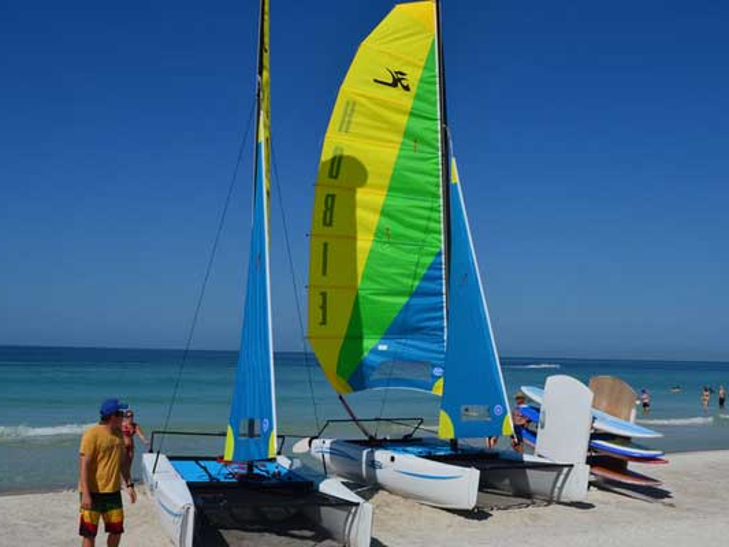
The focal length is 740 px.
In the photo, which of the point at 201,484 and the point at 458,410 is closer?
the point at 201,484

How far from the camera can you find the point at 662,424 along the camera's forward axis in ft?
73.7

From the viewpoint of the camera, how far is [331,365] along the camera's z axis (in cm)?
1007

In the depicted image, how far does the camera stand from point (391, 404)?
28505mm

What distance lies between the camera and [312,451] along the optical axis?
400 inches

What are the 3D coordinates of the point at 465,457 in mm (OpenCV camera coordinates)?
(1189, 2162, 8715)

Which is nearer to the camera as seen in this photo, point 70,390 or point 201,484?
point 201,484

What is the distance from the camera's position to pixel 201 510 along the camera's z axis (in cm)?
597

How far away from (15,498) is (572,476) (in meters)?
6.52

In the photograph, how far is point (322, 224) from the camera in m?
10.0

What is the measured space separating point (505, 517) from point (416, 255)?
3.69m

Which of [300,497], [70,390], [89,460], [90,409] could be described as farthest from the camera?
[70,390]

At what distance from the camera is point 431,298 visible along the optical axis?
10.1m

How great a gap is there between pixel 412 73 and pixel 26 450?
33.3 ft

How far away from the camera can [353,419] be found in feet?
32.4

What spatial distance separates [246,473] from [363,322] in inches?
139

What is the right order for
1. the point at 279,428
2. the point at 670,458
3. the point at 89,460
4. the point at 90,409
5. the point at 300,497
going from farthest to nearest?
the point at 90,409, the point at 279,428, the point at 670,458, the point at 300,497, the point at 89,460

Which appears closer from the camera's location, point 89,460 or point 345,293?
point 89,460

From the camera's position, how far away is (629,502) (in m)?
9.09

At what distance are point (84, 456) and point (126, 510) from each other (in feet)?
11.7

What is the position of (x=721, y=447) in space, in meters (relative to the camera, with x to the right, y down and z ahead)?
(7.98, 3.90, 16.67)

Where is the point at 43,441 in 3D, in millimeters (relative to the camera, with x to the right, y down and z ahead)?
(-6809, 3548, 15567)

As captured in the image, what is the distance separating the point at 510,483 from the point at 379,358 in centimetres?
243
